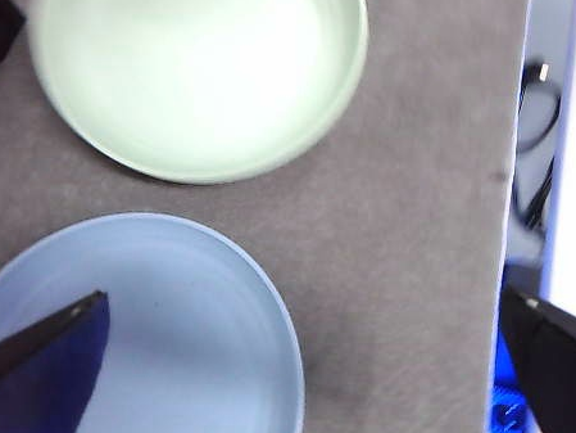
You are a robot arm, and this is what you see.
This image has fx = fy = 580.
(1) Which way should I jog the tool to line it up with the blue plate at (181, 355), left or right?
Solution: Pretty sure it's left.
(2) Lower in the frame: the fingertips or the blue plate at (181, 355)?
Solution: The blue plate at (181, 355) is lower in the frame.
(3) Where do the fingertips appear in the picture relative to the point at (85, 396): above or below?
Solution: The fingertips appear above the point at (85, 396) in the picture.
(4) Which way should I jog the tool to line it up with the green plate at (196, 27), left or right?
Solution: Pretty sure it's left.
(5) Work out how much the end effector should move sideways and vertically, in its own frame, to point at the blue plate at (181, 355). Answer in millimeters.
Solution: To center the blue plate at (181, 355) on the tool axis, the gripper moves 71 millimeters to the left and 132 millimeters down.
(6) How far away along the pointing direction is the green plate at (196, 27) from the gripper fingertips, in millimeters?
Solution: It's 324 millimeters.
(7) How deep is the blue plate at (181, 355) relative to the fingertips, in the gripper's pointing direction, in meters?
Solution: 0.162 meters more.
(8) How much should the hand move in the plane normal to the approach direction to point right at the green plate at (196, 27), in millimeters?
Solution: Go 79 millimeters to the left and 34 millimeters up.
